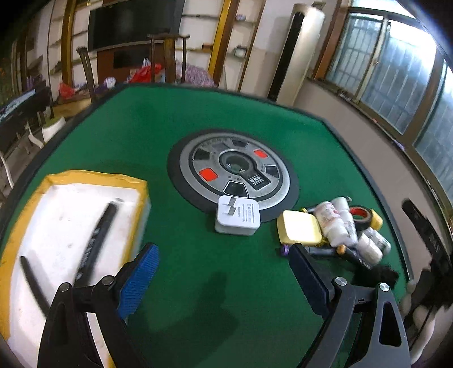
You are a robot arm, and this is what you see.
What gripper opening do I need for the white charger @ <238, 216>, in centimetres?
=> About 5.1 cm.
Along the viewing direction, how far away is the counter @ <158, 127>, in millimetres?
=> About 324 mm.
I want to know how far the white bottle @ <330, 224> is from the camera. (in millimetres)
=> About 200 mm.
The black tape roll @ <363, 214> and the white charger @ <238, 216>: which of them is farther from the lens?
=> The black tape roll.
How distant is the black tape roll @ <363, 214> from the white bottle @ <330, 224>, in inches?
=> About 4.2 in.
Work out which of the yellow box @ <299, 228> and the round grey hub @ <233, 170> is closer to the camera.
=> The yellow box.
